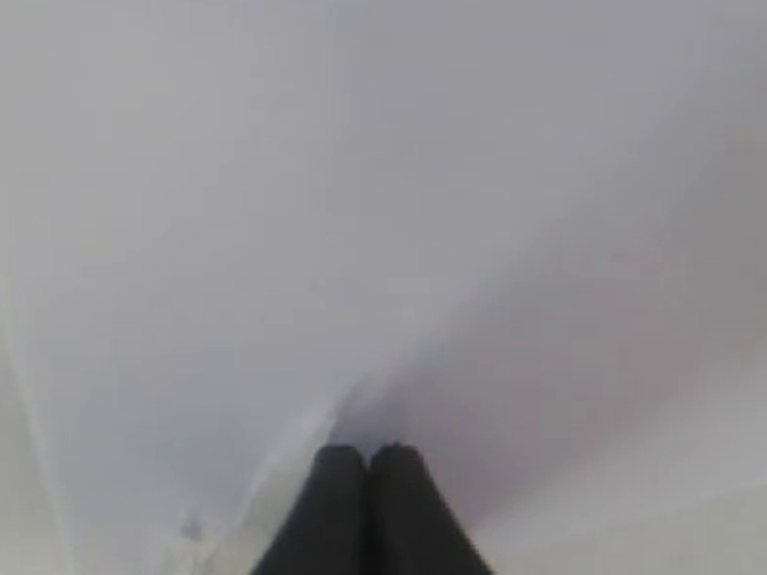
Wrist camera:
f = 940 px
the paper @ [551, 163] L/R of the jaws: Right
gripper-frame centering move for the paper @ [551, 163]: 2.4 cm right / 4.1 cm up
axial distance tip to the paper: 2.0 cm
